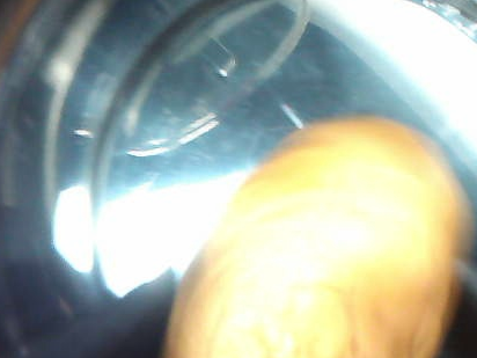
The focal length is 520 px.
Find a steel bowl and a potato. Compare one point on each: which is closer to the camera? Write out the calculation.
Steel bowl: at (417, 43), depth ≈ 14.8 cm
Potato: at (313, 275), depth ≈ 7.9 cm
Comparison: 7.9 < 14.8
Closer to the camera: potato
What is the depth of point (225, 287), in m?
0.082
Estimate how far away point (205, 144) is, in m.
0.155
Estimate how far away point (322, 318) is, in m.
0.079
